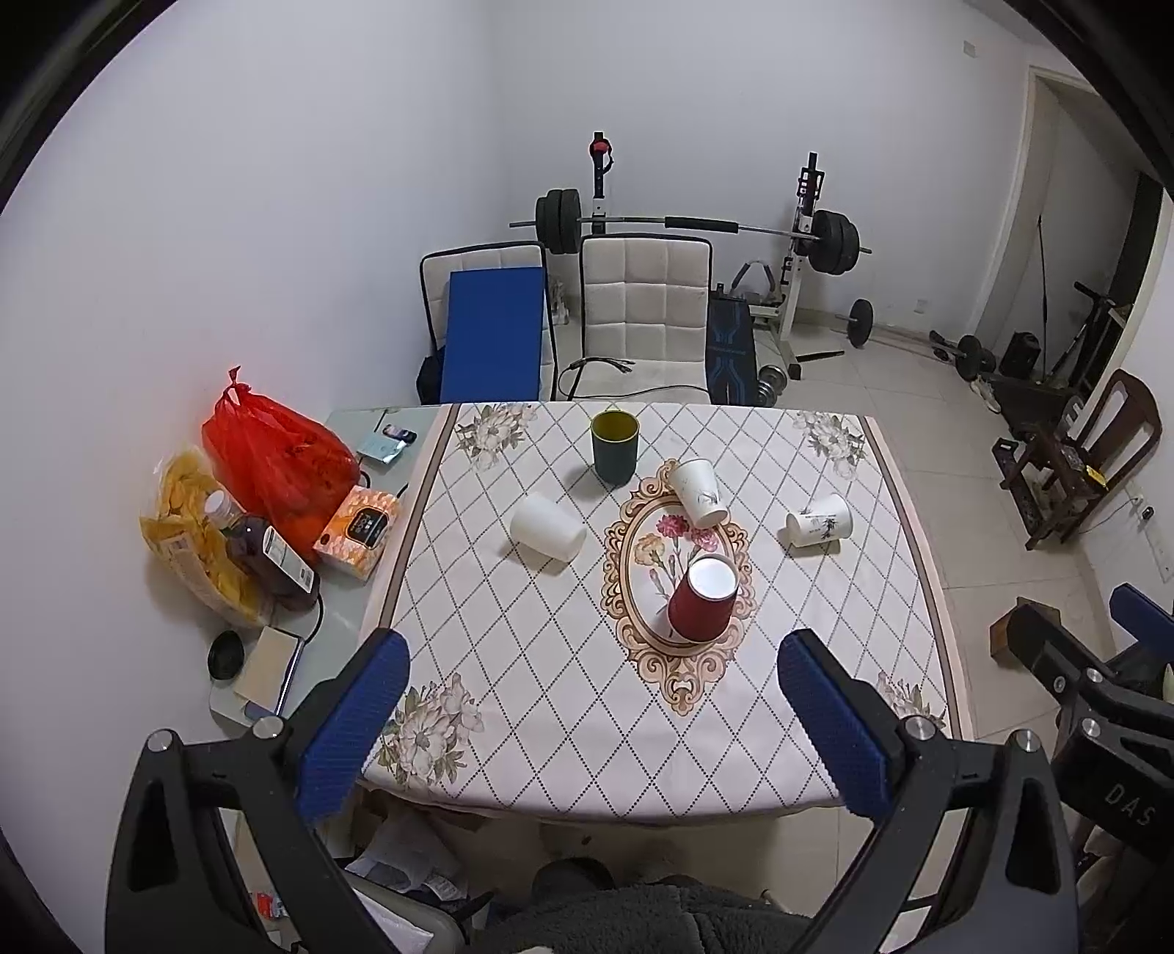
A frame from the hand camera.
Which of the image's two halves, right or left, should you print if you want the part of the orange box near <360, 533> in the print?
left
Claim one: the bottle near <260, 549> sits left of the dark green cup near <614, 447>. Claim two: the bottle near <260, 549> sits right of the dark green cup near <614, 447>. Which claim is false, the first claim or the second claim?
the second claim
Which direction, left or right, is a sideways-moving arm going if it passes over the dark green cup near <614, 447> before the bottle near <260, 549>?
left
